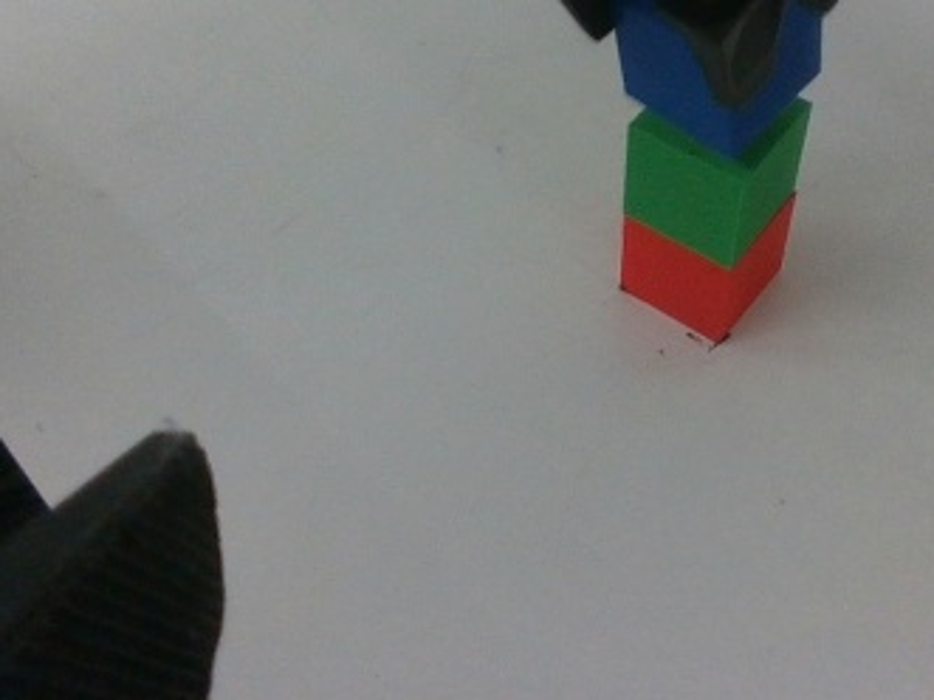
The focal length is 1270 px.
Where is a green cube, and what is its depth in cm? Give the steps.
Location: (704, 196)
Edge pixels: (627, 183), (794, 183)
Span in pixels = 794 - 627 = 167 px
Physical span ~ 6.3 cm
Distance from the camera = focal length * physical span / span in pixels = 1270 * 6.3 / 167 = 47.9 cm
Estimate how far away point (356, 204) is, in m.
0.572
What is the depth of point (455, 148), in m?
0.594
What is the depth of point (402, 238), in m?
0.558
